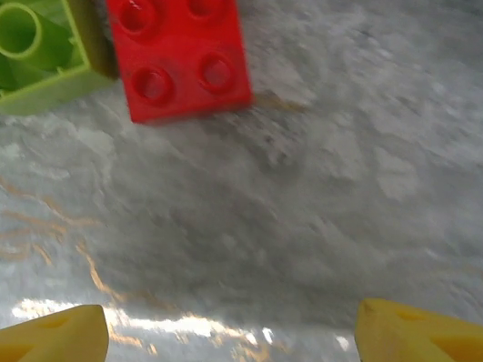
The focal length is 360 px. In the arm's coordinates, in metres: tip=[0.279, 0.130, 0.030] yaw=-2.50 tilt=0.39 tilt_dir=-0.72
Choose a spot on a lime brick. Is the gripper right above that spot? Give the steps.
Lime brick: at (21, 43)
Where the gripper would land: (235, 291)
Gap right in the picture ≈ -0.054 m
Gap up in the picture ≈ 0.074 m
Picture right, in the arm's axes = (cos(yaw), sin(yaw)) = (cos(-2.50), sin(-2.50)) = (-0.801, -0.598)
Picture up, in the arm's axes = (-sin(yaw), cos(yaw)) = (0.598, -0.801)
Move = gap right × picture right + gap up × picture up = -0.054 × (-0.801, -0.598) + 0.074 × (0.598, -0.801) = (0.088, -0.027) m
Target = tip + move = (0.279, 0.130) + (0.088, -0.027) = (0.367, 0.103) m
Distance to move = √(0.088² + (-0.027)²) = 0.092 m
Lined up (within 0.02 m)? 0.092 ≥ 0.02, so no
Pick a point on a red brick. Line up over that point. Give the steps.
Red brick: at (178, 38)
Where the gripper would land: (235, 291)
Gap right in the picture ≈ -0.012 m
Gap up in the picture ≈ 0.071 m
Picture right, in the arm's axes = (cos(yaw), sin(yaw)) = (cos(-2.50), sin(-2.50)) = (-0.801, -0.598)
Picture up, in the arm's axes = (-sin(yaw), cos(yaw)) = (0.598, -0.801)
Move = gap right × picture right + gap up × picture up = -0.012 × (-0.801, -0.598) + 0.071 × (0.598, -0.801) = (0.052, -0.050) m
Target = tip + move = (0.279, 0.130) + (0.052, -0.050) = (0.331, 0.080) m
Distance to move = √(0.052² + (-0.050)²) = 0.072 m
Lined up to begin with (within 0.02 m)? 0.072 ≥ 0.02, so no
